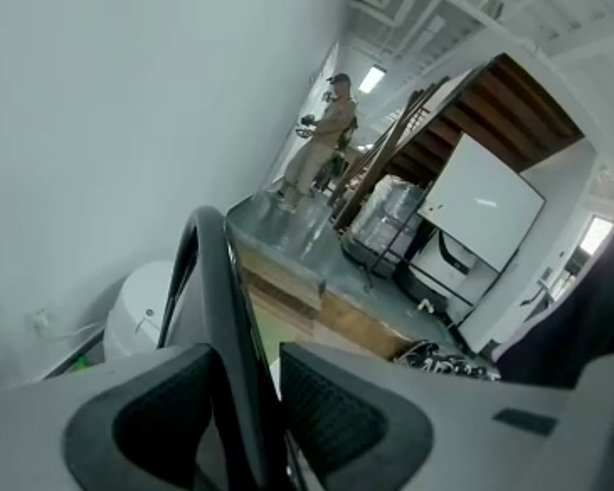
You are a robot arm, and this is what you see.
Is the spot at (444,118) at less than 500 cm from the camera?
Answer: Yes.
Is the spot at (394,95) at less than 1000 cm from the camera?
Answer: Yes.
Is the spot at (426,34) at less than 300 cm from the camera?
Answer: Yes.
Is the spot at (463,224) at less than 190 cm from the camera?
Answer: No.
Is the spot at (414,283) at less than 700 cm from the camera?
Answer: Yes.
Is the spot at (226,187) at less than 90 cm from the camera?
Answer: No.
